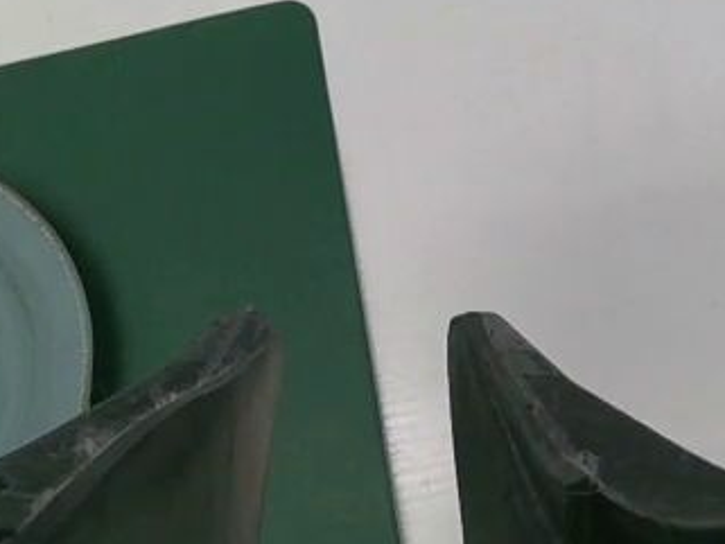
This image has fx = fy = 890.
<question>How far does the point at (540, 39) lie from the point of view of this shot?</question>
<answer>16.3 in.</answer>
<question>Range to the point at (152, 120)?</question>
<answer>16.9 in.</answer>
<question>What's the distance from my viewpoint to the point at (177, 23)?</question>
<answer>17.5 in.</answer>
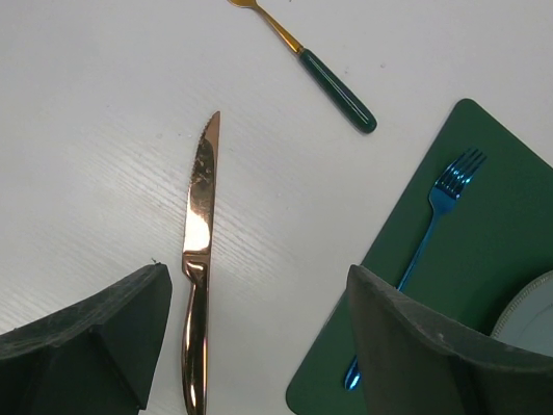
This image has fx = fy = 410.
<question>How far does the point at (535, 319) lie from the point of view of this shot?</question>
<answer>13.2 in.</answer>
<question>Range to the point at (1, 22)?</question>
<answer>10.7 in.</answer>
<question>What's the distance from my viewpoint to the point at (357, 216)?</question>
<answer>12.5 in.</answer>
